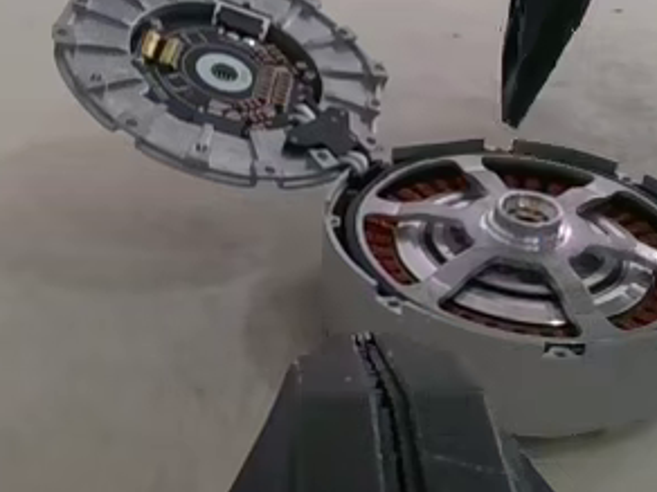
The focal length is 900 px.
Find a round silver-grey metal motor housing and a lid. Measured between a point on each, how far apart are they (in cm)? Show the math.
Round silver-grey metal motor housing: at (572, 281), depth ~ 18.6 cm
Lid: at (223, 70), depth ~ 22.9 cm
Offset across the image ~ 9.3 cm
Depth offset = 22.9 - 18.6 = 4.3 cm
Distance = sqrt(offset across the image**2 + depth offset**2) = sqrt(9.3**2 + 4.3**2) = 10.2 cm
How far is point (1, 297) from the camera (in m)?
0.21
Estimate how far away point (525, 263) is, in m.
0.19
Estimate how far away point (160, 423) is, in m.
0.18
